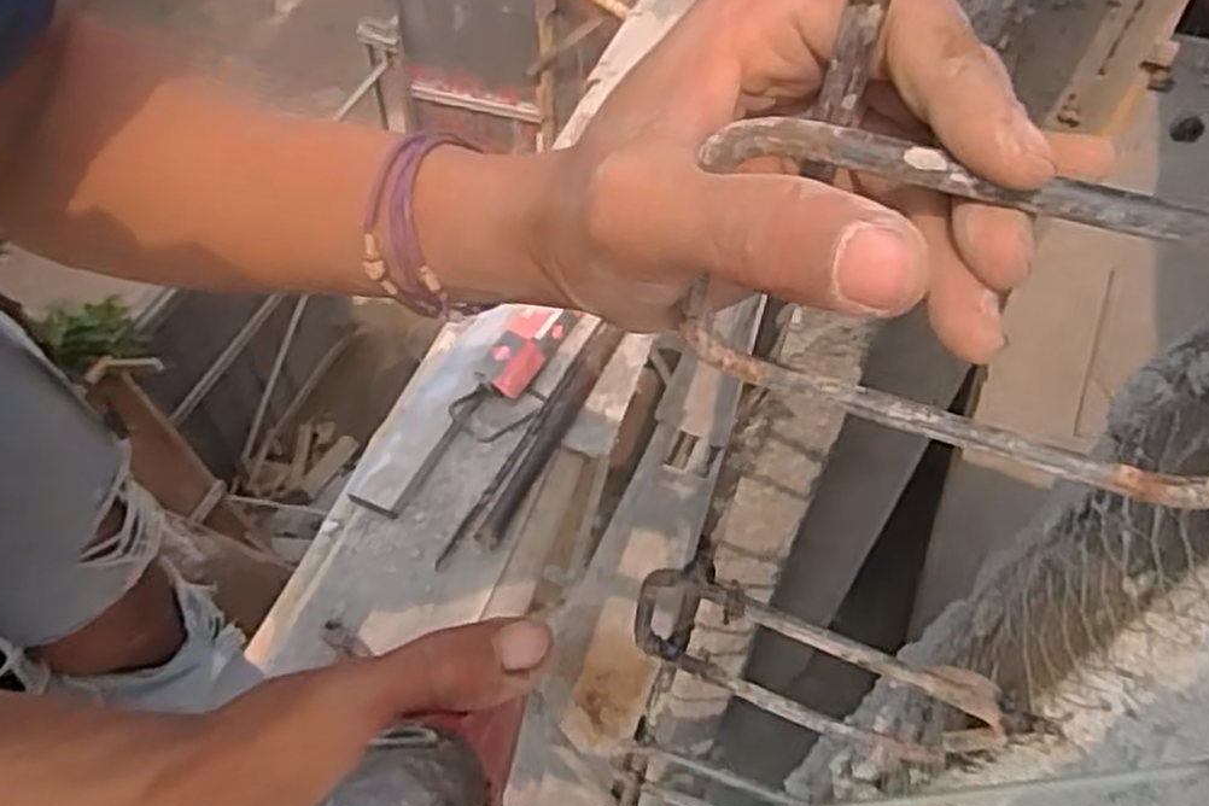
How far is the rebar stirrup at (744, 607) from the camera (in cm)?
39.6
